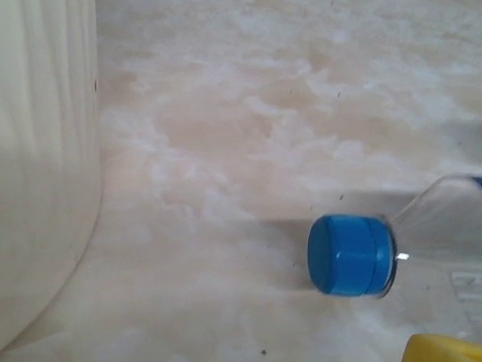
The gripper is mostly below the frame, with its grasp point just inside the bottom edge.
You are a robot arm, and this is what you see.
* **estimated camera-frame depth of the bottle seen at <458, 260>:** 0.147 meters
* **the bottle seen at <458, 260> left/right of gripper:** Right
